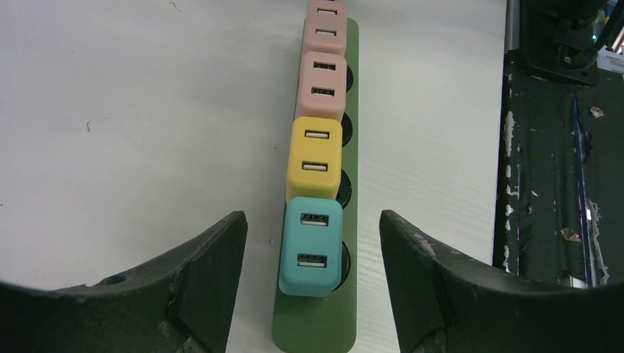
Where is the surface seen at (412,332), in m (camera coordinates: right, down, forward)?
(0.031, 0.050, 0.103)

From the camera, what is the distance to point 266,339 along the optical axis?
18.7 cm

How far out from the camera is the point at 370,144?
249mm

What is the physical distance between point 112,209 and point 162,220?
34mm

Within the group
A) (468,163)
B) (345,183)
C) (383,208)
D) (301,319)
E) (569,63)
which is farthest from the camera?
(569,63)

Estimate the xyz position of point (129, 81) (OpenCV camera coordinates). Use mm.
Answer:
(-148, -76, 249)

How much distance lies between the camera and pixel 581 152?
264 mm

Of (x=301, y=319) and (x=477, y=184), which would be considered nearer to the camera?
(x=301, y=319)

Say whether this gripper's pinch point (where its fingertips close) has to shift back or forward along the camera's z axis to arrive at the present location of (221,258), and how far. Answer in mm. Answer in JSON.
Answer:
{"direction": "back", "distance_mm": 37}

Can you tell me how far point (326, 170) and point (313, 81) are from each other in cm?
5.2

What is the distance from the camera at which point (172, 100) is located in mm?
246

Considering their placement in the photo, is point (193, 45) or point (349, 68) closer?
point (349, 68)

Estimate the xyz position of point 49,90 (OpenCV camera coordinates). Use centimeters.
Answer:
(-20.3, -6.6, 23.8)

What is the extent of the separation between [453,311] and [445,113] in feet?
0.75

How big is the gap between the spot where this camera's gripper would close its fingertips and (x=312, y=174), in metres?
0.02

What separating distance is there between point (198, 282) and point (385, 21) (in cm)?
30.0

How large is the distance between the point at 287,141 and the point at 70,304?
0.666ft

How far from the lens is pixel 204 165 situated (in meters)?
0.23

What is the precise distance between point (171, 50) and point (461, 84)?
25.5 centimetres

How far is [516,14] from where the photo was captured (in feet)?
1.09

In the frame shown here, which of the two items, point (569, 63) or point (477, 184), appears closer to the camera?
point (477, 184)

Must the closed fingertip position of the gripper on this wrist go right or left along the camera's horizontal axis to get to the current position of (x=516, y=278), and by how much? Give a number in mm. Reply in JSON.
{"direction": "right", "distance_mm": 49}

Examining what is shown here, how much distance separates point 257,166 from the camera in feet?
0.76

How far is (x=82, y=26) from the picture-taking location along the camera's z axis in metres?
0.27

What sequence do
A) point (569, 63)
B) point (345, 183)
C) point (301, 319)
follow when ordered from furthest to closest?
1. point (569, 63)
2. point (345, 183)
3. point (301, 319)

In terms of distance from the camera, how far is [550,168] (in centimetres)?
25.7

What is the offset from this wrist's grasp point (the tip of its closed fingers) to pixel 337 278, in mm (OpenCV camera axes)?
(10, 23, -17)
